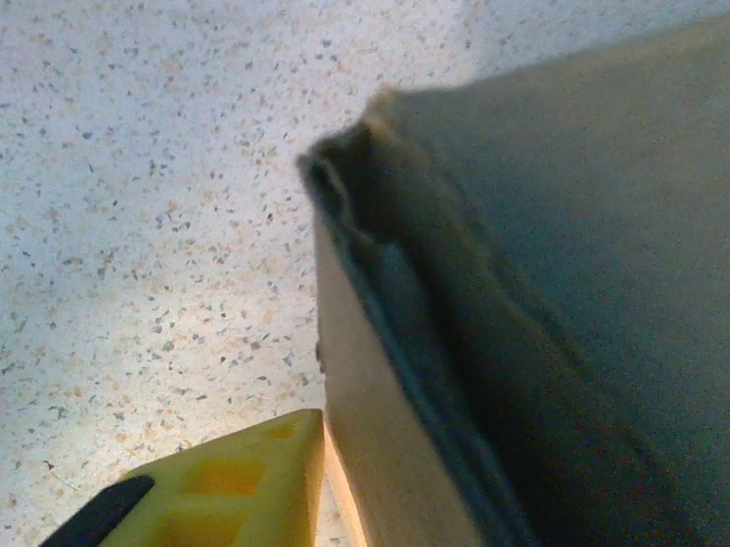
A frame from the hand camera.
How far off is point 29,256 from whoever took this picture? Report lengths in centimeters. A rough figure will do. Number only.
15
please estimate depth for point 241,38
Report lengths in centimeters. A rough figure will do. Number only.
20
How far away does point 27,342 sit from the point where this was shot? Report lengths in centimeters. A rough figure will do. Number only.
14
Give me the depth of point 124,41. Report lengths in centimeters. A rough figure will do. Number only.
19
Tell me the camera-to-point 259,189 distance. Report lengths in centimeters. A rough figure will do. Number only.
18
